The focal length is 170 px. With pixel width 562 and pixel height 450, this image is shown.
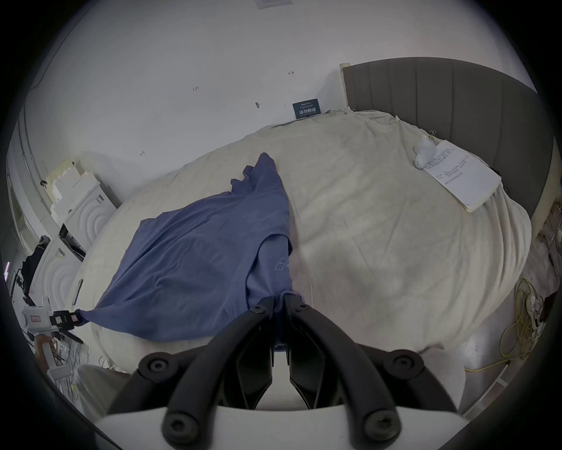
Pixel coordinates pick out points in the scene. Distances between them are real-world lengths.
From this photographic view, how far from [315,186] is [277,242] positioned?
7.59 inches

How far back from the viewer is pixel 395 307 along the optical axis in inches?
6.25

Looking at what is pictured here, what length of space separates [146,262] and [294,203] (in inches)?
14.32

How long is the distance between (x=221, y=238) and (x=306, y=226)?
0.159 meters

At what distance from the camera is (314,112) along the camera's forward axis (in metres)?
0.971

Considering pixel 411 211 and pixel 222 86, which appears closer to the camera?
pixel 411 211

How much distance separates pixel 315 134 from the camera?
22.69 inches

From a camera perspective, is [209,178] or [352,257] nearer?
[352,257]

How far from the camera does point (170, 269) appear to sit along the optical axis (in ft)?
0.894

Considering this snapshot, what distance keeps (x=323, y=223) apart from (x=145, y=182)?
157.3 cm

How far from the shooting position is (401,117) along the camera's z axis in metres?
0.450

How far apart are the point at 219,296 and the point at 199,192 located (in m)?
0.405

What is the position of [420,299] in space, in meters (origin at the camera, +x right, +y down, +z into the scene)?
(0.178, 0.095, 0.150)

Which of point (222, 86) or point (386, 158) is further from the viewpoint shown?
point (222, 86)

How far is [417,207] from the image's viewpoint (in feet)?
0.784

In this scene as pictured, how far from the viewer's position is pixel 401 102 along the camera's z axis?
40.6 centimetres

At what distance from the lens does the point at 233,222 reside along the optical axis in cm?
31.7

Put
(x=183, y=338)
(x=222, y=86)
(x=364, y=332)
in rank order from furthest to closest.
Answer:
(x=222, y=86) > (x=183, y=338) > (x=364, y=332)

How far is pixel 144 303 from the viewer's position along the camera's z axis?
220 mm

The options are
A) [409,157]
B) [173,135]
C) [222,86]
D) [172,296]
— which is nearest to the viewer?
[172,296]

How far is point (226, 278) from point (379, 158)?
43.4 centimetres

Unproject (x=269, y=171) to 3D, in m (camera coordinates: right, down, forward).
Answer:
(-0.030, -0.135, 0.400)

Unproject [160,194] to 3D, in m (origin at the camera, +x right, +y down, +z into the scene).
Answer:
(-0.606, -0.156, 0.686)
